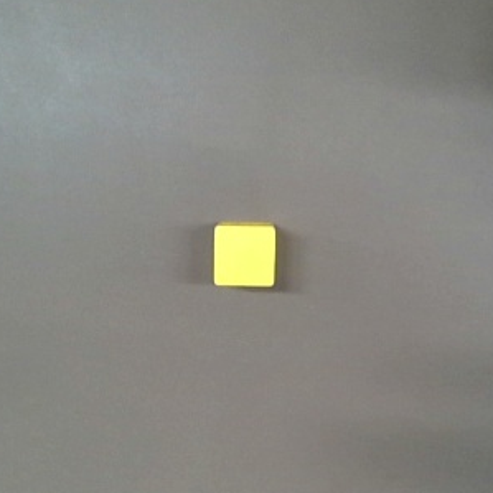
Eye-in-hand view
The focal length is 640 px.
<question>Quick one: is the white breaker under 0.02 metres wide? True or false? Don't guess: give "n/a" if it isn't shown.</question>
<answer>n/a</answer>
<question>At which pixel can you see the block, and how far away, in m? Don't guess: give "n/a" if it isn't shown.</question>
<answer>[246, 254], 0.521 metres</answer>
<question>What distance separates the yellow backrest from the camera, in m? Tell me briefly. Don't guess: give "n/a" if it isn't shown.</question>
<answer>n/a</answer>
